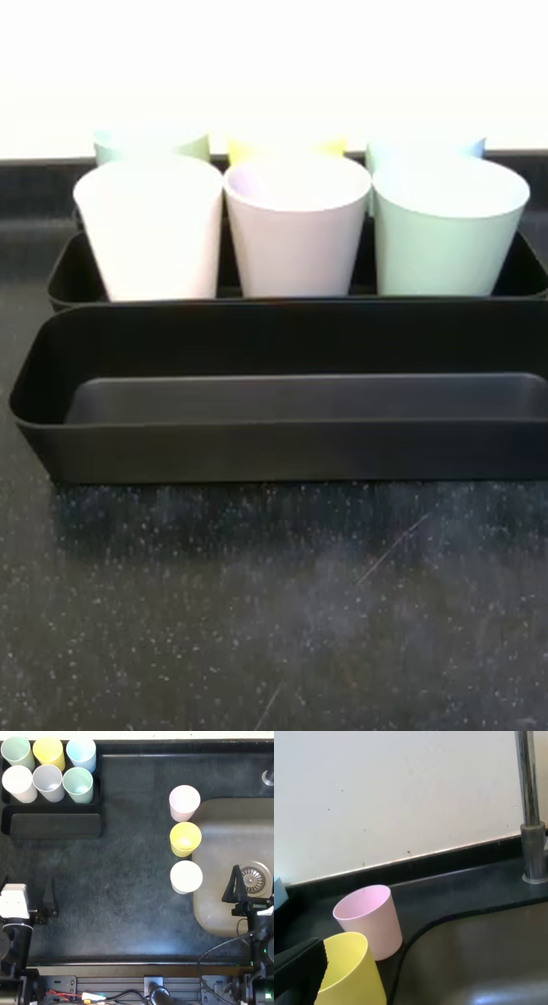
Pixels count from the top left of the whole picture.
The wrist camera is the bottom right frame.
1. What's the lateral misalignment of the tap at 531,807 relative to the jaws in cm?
Right by 12.7 centimetres
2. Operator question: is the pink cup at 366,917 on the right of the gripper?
No
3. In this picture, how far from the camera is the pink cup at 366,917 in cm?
31.2 centimetres
